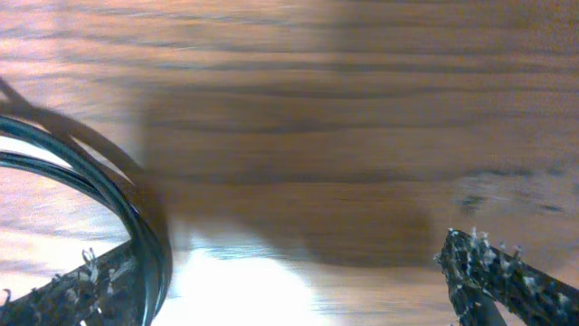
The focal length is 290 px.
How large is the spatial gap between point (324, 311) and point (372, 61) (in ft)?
0.28

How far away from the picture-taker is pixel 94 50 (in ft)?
0.28

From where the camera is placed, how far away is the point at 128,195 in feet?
0.31

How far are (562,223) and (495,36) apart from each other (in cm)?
7.0

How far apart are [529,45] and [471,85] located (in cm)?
2.2

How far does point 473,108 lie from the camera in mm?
95

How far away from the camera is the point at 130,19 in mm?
86

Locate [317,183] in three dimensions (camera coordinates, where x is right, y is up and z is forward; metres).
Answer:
(0.010, -0.007, 0.097)

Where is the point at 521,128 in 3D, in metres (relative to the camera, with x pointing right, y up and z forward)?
(0.078, 0.011, 0.097)

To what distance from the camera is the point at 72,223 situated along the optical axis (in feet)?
0.31

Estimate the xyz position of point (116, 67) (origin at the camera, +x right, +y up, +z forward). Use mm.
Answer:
(-52, 28, 88)

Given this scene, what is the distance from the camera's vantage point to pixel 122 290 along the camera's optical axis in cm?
8.0

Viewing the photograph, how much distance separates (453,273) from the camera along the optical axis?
0.09m

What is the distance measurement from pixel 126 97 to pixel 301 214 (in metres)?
0.07

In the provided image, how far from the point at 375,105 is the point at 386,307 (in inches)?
2.81

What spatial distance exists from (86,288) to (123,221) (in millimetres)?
29

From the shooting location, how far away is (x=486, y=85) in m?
0.09

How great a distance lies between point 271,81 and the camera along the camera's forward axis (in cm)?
9.1
